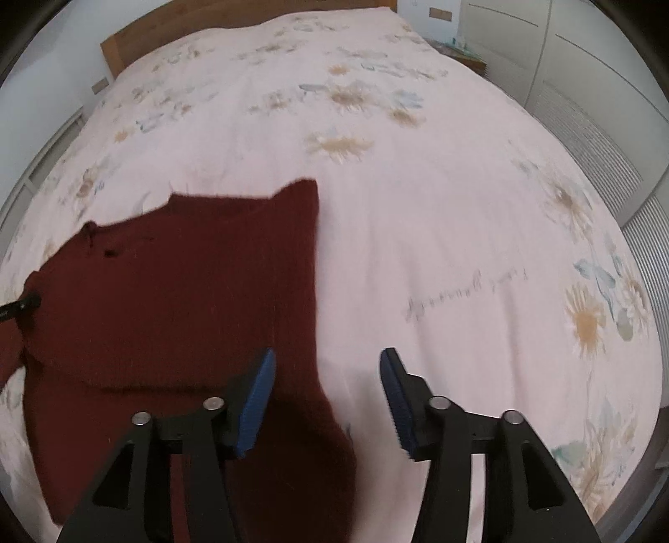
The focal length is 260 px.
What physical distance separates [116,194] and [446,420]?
0.469 meters

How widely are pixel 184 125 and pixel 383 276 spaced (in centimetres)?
45.6

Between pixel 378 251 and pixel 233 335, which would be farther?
pixel 378 251

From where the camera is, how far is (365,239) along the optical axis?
8.44 inches

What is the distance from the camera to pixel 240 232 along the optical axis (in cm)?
21.0

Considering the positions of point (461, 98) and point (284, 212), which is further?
point (461, 98)

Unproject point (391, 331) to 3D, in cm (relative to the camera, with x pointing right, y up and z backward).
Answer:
(4.4, -3.3, -18.1)

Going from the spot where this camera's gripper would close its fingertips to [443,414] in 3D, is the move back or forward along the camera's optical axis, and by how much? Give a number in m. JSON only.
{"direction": "back", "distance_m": 0.059}

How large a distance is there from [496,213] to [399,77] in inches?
15.53

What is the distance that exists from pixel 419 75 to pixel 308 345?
600mm

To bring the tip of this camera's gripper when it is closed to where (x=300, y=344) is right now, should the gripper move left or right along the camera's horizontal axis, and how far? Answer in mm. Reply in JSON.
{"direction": "left", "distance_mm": 21}

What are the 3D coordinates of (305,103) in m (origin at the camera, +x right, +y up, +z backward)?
(-0.039, 0.290, -0.335)

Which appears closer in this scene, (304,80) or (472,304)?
(472,304)

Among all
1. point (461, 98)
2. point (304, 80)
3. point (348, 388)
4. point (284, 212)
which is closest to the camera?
point (348, 388)

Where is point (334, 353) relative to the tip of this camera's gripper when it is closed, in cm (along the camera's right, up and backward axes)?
(0.2, -1.1, -4.8)

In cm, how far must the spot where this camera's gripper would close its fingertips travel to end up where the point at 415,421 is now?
6.3

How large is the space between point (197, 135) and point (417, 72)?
0.493 metres

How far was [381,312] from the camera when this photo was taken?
0.616 ft

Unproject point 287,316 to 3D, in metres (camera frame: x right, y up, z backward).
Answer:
(-0.030, -0.021, -0.178)

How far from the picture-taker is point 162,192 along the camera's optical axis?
26.8 centimetres

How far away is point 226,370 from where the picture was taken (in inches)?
6.44

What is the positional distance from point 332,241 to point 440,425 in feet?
0.563

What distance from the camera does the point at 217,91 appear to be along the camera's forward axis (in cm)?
42.3

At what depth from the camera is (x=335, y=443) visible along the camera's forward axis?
0.469ft

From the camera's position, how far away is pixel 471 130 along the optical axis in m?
0.291

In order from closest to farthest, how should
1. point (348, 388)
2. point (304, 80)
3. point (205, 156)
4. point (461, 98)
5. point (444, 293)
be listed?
point (348, 388) → point (444, 293) → point (205, 156) → point (461, 98) → point (304, 80)

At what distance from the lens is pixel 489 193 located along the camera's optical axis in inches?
9.12
